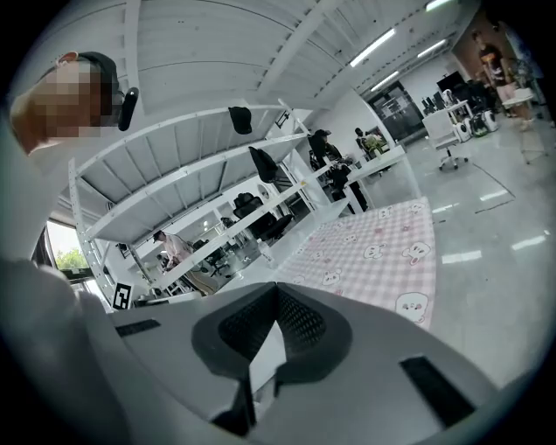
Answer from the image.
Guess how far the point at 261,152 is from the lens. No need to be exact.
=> The camera is 80 cm from the point at 261,152.
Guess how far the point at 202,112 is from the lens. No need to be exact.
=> The camera is 70 cm from the point at 202,112.
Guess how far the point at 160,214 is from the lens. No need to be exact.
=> The camera is 82 cm from the point at 160,214.
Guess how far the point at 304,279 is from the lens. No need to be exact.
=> The camera is 55 cm from the point at 304,279.
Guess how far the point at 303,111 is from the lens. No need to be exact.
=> The camera is 294 cm from the point at 303,111.
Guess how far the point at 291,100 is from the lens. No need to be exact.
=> The camera is 220 cm from the point at 291,100.
